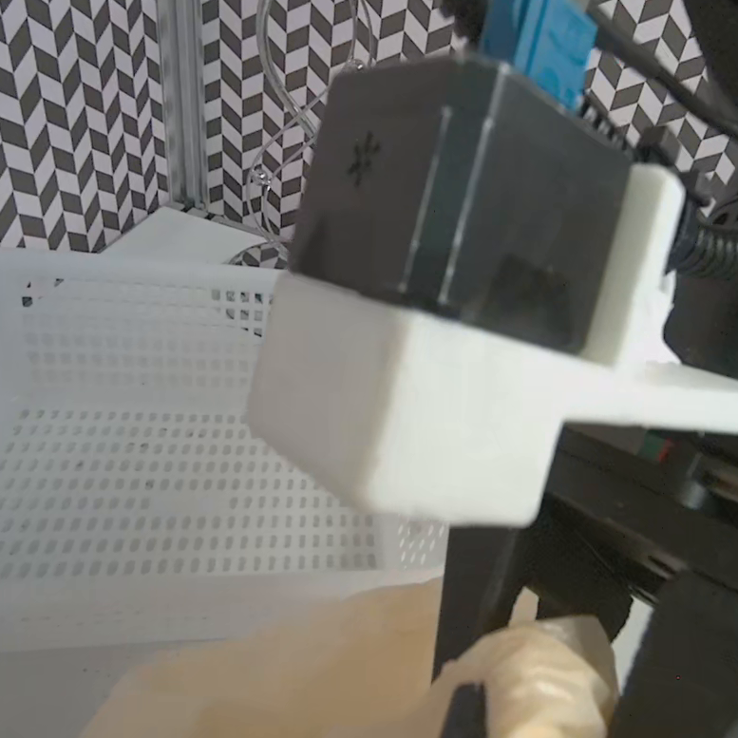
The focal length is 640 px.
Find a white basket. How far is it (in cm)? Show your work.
Location: (11, 481)
Edges: (45, 251), (66, 645)
Size in pixels = sqrt((66 - 45)^2 + (645 - 251)^2) = 395 px
Physical size ≈ 25.1 cm
Depth = focal length * physical size / size in pixels = 640 * 25.1 / 395 = 40.7 cm
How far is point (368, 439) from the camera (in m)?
0.066
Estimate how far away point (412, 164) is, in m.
0.067
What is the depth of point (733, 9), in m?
0.120
